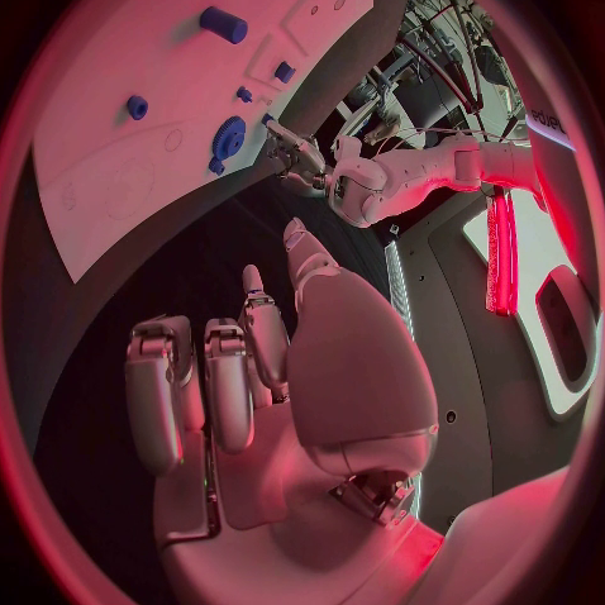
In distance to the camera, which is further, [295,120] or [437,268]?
[437,268]

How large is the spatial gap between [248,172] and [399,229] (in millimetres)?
2509

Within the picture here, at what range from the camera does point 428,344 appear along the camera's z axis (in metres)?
1.22

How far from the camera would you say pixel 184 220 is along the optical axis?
0.28 metres

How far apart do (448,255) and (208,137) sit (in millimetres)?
2078

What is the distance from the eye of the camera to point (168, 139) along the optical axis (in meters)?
0.12

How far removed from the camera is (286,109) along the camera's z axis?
287 millimetres

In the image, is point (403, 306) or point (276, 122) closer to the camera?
point (276, 122)

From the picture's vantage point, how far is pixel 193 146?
160 millimetres

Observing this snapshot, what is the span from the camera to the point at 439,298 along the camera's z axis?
130.7 centimetres

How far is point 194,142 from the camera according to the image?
0.16m

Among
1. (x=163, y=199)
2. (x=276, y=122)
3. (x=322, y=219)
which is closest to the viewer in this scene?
(x=163, y=199)

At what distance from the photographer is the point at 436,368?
1072mm

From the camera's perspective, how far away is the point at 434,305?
52.01 inches

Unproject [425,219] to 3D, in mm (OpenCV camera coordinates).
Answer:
(1714, -914, 1907)

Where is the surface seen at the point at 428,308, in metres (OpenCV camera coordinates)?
(1.198, 0.044, 1.373)

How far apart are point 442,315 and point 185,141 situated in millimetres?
1765

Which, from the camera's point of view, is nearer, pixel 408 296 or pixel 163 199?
pixel 163 199

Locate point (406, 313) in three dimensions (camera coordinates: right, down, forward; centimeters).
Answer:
(107.8, 8.9, 157.7)

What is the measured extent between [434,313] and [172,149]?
1800mm

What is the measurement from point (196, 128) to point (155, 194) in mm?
87

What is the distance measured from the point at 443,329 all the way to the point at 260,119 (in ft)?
5.35

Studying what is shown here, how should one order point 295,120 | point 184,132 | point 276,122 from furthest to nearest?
point 295,120
point 276,122
point 184,132
